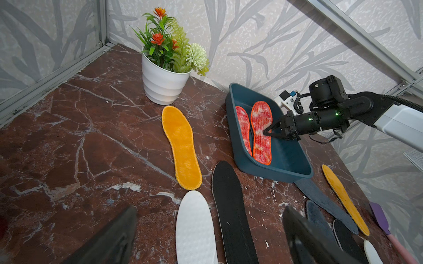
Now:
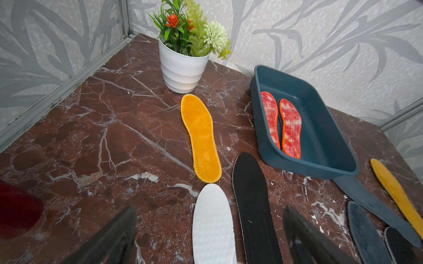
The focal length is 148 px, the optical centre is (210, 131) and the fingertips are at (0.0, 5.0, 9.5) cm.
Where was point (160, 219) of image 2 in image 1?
[143, 228]
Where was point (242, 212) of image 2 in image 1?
[221, 215]
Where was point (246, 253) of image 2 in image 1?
[226, 252]
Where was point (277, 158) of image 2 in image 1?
[250, 166]
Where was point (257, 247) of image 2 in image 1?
[235, 246]
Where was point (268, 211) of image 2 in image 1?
[243, 213]
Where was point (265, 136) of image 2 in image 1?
[240, 146]
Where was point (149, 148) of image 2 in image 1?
[130, 158]
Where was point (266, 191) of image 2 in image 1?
[241, 195]
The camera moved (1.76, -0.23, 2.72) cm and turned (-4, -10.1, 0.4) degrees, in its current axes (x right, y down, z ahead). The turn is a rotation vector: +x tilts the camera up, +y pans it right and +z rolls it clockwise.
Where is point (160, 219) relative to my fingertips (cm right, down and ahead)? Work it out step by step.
Same point in image 1: (143, 228)
Lens distortion: small
With the camera's turn undone = (143, 228) rotated by (4, 10.1, -0.4) degrees = (175, 209)
Shift in x = 175 - 160 = 15 px
Pixels from centre = 175 - 210 = -35 px
Depth = (focal length * move right - pixels from centre * move ahead) / shift = (148 * 1.76 - (-35) * 2.72) / 15 = (260.48 - (-95.2)) / 15 = 355.68 / 15 = 23.7 cm
Right of the camera: about -8.1 cm
Down from the camera: about 13.2 cm
From the fingertips = (right, down, depth) - fingertips = (-8.1, 13.2, 23.7) - (0.0, 5.0, 9.5) = (-8.1, 8.2, 14.2) cm
Between the fingers? no
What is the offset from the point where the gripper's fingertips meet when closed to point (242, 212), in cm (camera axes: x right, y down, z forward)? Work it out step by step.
Same point in image 1: (221, 215)
Lens distortion: small
With the camera's turn undone = (221, 215) rotated by (4, 10.1, -0.4) degrees = (248, 204)
Shift in y = 204 - 212 = -8 px, too small to triangulate
Depth: about 27.6 cm
Right of the camera: about 6.0 cm
Down from the camera: about 14.2 cm
From the fingertips = (right, down, depth) - fingertips = (6.0, 14.2, 27.6) - (0.0, 5.0, 9.5) = (6.0, 9.2, 18.1) cm
Between the fingers? no
